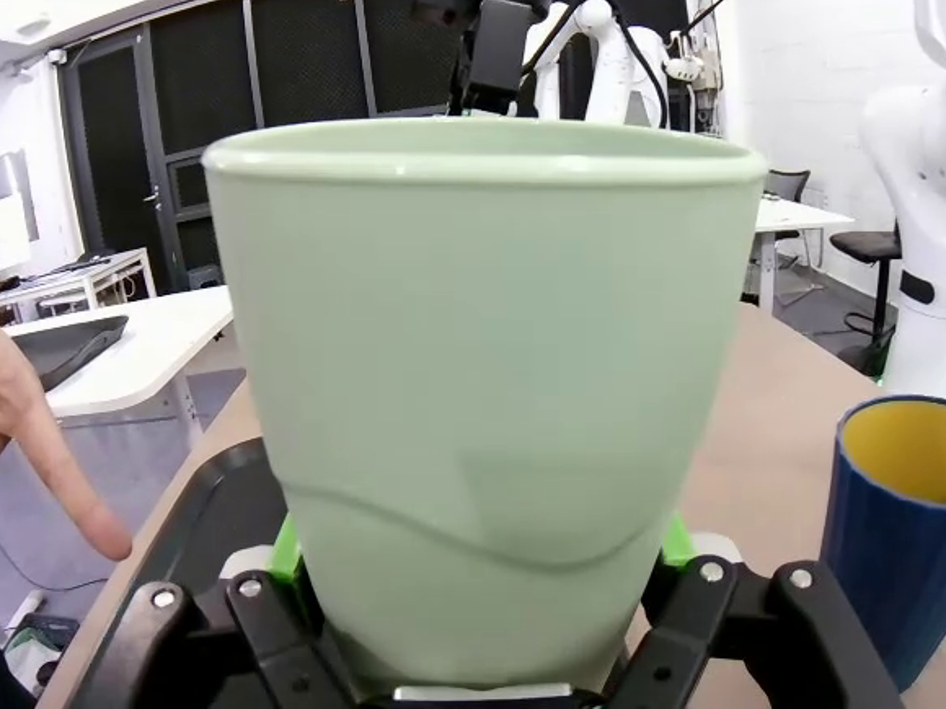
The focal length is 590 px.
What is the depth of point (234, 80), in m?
4.08
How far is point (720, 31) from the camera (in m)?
4.13
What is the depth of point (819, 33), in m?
2.98
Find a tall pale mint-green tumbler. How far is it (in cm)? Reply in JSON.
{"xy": [486, 308], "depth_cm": 5.9}
